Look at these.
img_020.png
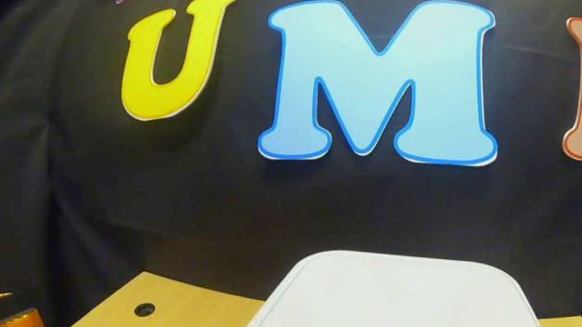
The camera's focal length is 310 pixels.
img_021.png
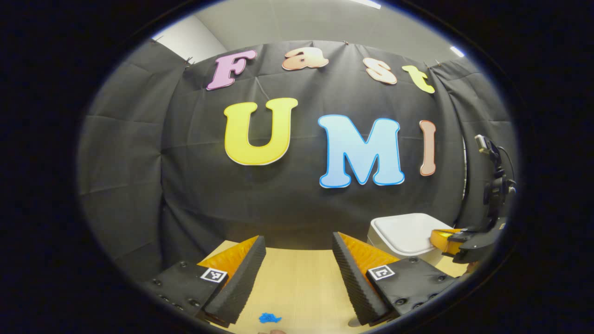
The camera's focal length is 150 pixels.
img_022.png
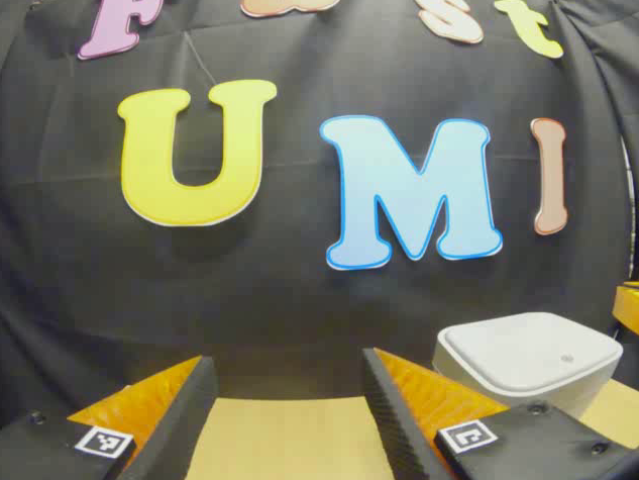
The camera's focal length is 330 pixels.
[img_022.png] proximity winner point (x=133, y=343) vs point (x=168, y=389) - point (x=168, y=389)
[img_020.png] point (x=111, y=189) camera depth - 61.6 cm
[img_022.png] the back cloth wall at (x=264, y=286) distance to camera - 58.6 cm
